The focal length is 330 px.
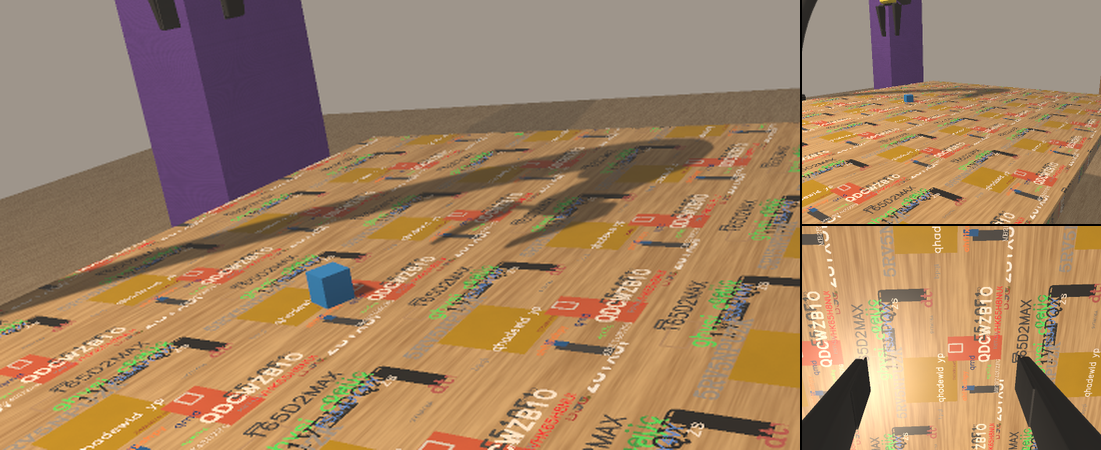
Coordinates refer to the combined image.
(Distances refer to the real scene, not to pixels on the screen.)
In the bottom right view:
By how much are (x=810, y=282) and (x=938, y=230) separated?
6.17 inches

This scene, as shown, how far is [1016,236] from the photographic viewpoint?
1.181 ft

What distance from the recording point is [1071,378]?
445 mm

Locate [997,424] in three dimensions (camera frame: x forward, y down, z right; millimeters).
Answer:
(471, 123, 65)

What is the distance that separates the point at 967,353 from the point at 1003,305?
76mm

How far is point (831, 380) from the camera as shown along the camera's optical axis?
0.425 meters

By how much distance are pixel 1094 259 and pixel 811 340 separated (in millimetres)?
349

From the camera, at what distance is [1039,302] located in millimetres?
395

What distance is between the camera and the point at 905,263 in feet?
1.199

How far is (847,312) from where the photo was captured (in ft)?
1.266

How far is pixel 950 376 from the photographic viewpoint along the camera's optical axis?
0.433 metres

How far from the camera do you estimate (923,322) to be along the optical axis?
0.398m

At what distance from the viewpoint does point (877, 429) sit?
1.521 ft

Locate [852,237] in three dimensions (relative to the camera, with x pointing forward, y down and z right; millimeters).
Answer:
(350, -109, -107)

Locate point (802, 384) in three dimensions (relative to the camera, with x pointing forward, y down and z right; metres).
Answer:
(0.425, 0.061, -0.196)
